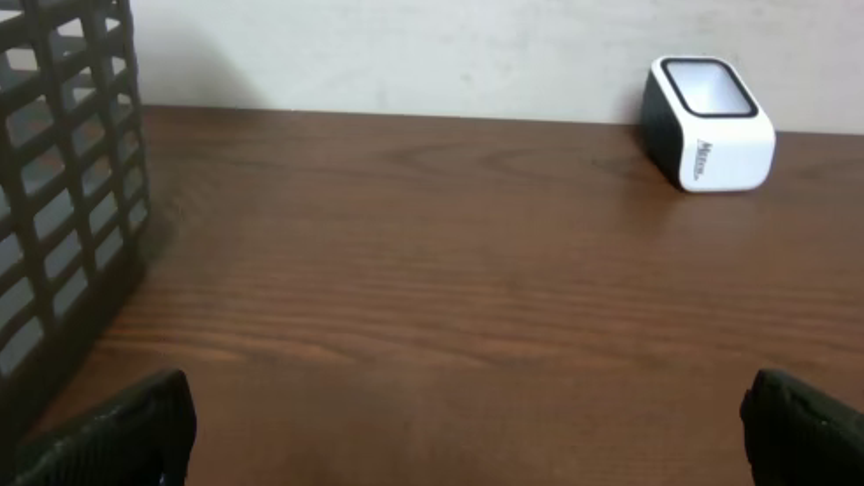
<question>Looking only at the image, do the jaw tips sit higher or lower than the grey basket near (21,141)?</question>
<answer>lower</answer>
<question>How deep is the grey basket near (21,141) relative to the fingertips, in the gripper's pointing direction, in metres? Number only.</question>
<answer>0.154</answer>
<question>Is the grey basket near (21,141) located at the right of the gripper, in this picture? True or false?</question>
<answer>false</answer>
